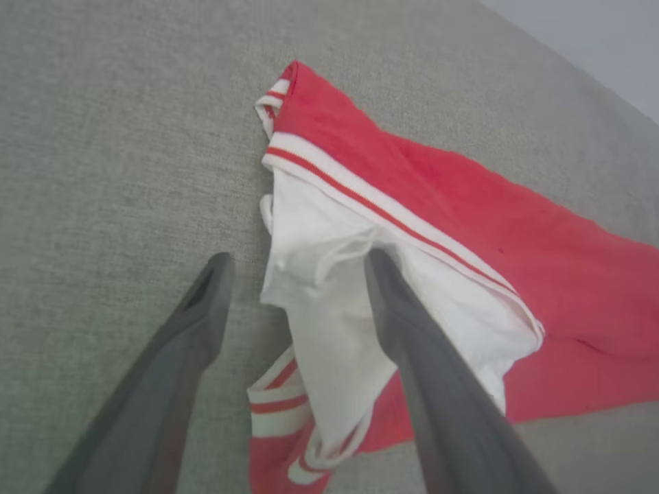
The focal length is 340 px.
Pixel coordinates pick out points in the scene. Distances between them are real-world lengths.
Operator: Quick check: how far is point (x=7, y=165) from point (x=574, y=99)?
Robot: Somewhere around 457 mm.
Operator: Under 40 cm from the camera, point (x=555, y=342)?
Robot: yes
